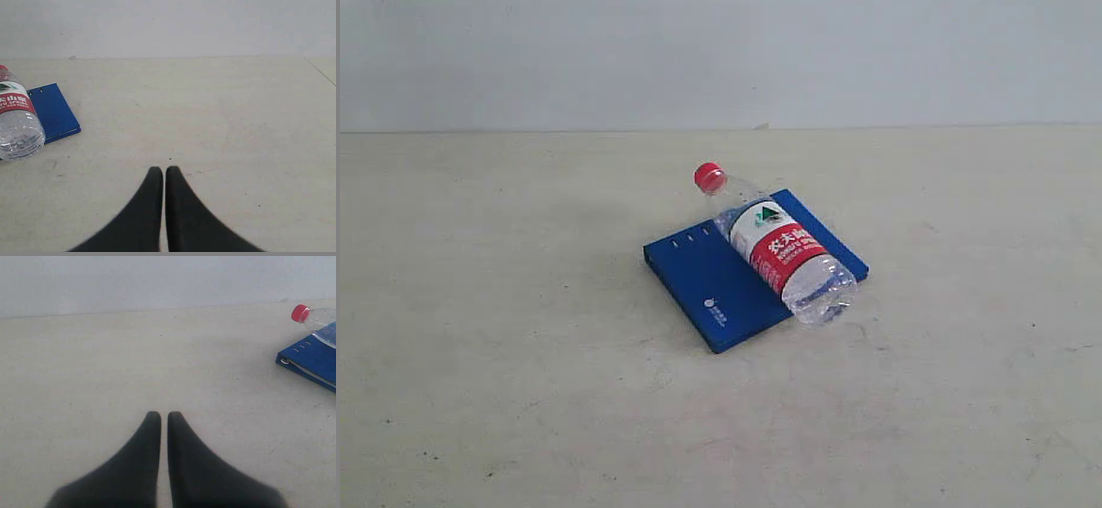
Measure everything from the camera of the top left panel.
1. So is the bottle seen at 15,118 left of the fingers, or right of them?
Confirmed: left.
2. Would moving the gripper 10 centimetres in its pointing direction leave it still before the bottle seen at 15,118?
Yes.
